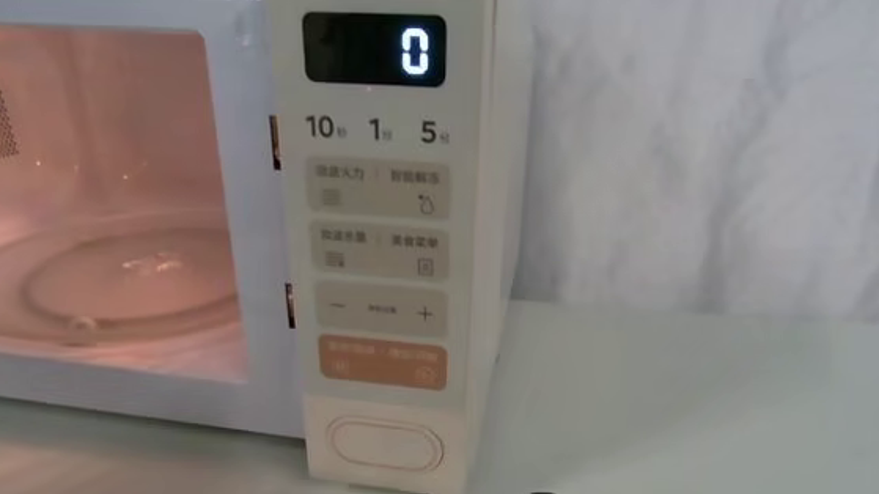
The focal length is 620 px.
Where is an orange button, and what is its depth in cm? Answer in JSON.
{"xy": [382, 362], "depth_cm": 27.7}
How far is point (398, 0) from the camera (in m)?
0.212
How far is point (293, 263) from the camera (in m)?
0.263
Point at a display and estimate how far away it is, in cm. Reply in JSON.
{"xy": [373, 49], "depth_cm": 22.0}
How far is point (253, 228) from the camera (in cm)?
27.9
